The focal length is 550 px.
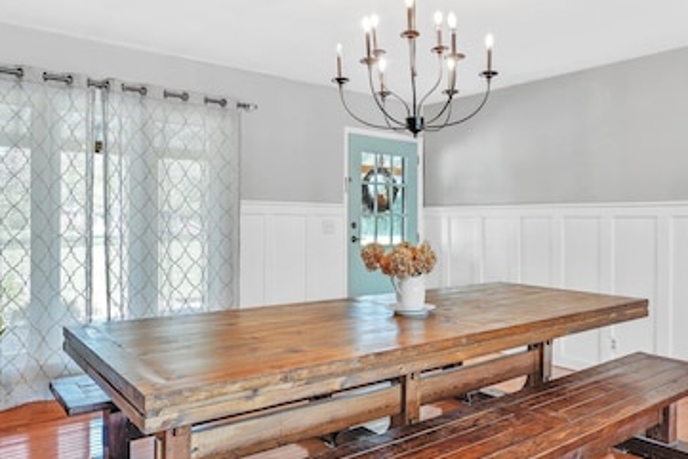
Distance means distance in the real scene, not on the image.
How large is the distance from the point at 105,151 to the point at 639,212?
3731mm

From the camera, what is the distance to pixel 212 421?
6.77ft

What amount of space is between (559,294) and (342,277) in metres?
2.27

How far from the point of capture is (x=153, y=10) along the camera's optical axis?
3199 millimetres

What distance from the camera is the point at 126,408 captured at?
1.61 metres

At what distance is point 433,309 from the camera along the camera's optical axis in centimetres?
258

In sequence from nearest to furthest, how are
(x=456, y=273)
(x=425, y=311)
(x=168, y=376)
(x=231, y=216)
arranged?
(x=168, y=376), (x=425, y=311), (x=231, y=216), (x=456, y=273)

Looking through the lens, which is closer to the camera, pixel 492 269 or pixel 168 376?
pixel 168 376

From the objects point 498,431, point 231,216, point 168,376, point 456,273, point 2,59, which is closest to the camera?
point 168,376

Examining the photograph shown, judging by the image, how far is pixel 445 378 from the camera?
2.60 meters

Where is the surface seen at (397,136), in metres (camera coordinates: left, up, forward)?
(-0.54, 0.94, 5.43)

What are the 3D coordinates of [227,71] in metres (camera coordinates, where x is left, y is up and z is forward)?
(0.90, 1.24, 4.32)

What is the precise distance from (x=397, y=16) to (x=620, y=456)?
105 inches

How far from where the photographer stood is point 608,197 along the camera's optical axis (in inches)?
161

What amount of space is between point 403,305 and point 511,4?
1810mm

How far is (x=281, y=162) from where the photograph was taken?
15.2 feet

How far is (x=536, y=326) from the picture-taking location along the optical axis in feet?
7.66

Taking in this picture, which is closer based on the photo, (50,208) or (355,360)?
(355,360)

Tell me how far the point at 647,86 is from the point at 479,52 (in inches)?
49.0

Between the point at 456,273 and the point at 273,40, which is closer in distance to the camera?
the point at 273,40

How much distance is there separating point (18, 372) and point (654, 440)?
363 centimetres

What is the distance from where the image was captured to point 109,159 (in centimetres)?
369

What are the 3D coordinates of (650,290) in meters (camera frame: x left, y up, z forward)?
(-2.19, -0.43, 3.80)
